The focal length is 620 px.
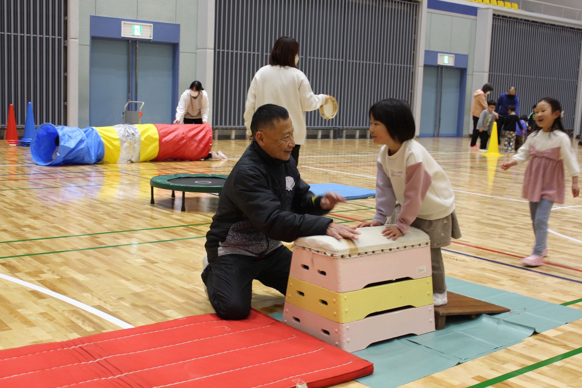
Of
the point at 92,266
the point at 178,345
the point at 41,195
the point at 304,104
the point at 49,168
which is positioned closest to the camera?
the point at 178,345

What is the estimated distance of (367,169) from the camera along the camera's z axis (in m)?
10.2

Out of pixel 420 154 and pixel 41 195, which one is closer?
pixel 420 154

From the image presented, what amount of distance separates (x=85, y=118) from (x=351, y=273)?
491 inches

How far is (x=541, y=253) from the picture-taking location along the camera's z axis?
4363 mm

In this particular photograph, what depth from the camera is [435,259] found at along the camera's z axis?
3221 mm

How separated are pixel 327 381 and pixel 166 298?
4.31 ft

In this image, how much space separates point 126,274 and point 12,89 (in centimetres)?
1069

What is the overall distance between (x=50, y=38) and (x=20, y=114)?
177cm

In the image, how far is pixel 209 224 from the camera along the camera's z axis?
5441 mm

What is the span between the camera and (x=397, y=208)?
10.8 ft

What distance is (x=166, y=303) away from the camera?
3.33 metres

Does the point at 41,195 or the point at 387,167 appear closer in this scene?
the point at 387,167

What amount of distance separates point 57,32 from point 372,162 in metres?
7.45

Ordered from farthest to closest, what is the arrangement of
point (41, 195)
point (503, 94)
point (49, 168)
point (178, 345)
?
point (503, 94) → point (49, 168) → point (41, 195) → point (178, 345)

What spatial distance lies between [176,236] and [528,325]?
279 centimetres

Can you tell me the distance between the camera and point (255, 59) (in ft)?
53.7

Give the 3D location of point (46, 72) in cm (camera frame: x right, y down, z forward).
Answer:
(-531, -263, 1340)

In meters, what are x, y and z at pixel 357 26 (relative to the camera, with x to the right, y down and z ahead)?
(1.95, -4.95, 18.22)

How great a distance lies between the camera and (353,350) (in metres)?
2.75

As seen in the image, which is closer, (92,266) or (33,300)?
(33,300)

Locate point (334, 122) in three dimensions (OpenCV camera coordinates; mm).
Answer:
(1273, -2096, 18156)

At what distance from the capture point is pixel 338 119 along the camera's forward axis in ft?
59.8
